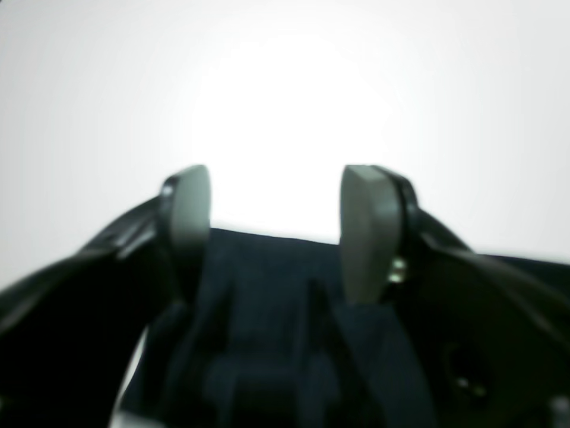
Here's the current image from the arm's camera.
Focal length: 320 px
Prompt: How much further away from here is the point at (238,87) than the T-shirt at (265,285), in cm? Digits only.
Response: 7.6

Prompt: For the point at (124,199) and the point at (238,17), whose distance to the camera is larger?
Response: point at (238,17)

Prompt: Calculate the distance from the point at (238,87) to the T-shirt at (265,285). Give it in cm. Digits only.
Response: 19.3

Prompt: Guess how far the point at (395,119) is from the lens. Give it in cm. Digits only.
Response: 27.7

